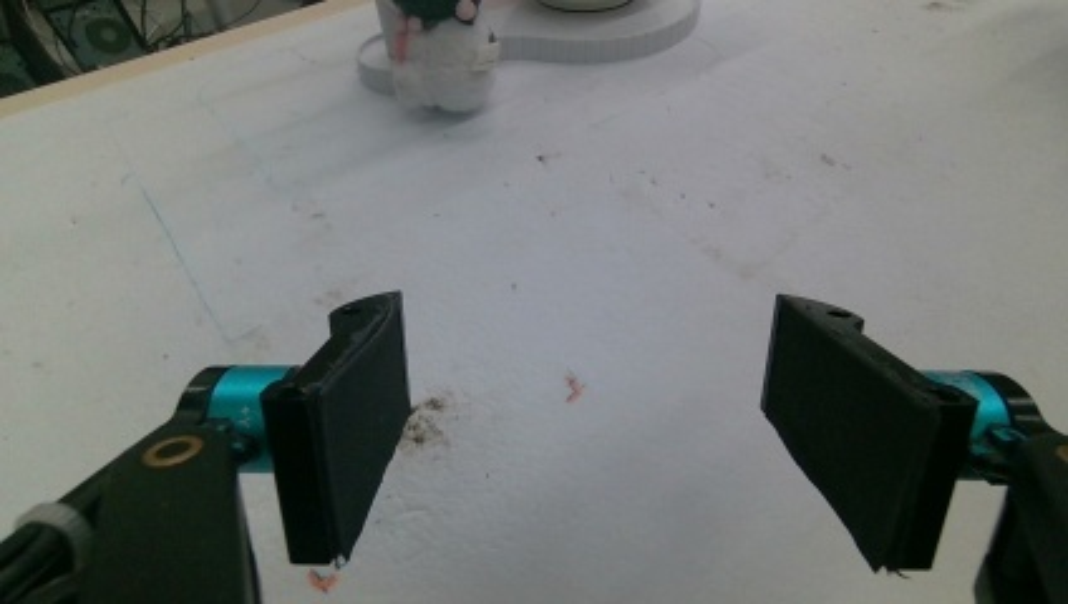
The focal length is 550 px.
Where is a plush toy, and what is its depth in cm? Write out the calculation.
Position in the image: (442, 44)
Edge pixels: (391, 55), (497, 55)
Size in the image = 497 - 391 = 106 px
Physical size ≈ 5.8 cm
Depth = focal length · physical size / size in the image = 550 · 5.8 / 106 = 30.1 cm
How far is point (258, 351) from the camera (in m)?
0.209
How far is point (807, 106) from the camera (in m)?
0.308
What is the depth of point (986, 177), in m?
0.264
